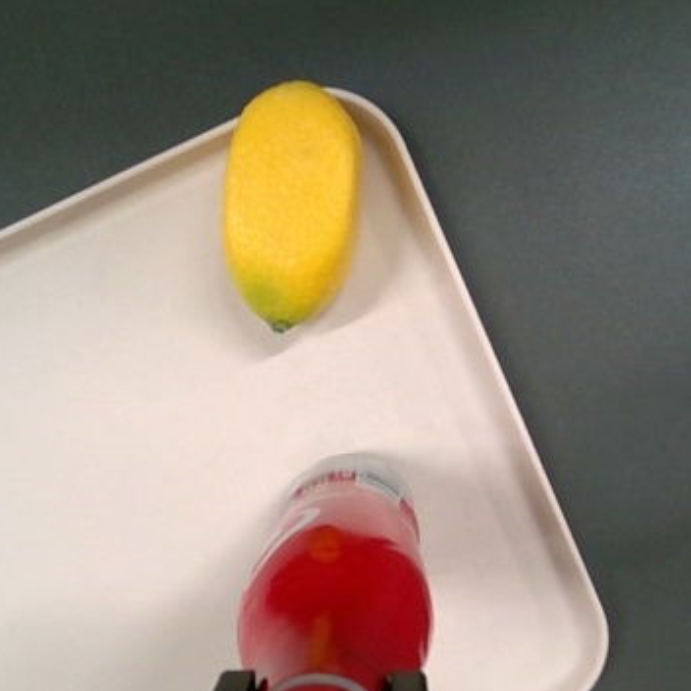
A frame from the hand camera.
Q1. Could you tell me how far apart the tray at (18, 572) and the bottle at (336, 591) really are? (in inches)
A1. 7.7 inches

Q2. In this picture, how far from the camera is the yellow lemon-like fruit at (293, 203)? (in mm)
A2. 249 millimetres

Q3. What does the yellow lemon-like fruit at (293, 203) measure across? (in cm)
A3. 4.6 centimetres

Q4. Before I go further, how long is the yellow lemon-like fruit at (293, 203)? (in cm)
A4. 8.1 centimetres

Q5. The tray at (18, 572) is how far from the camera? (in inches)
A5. 12.2 inches

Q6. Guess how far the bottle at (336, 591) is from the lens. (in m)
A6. 0.169 metres

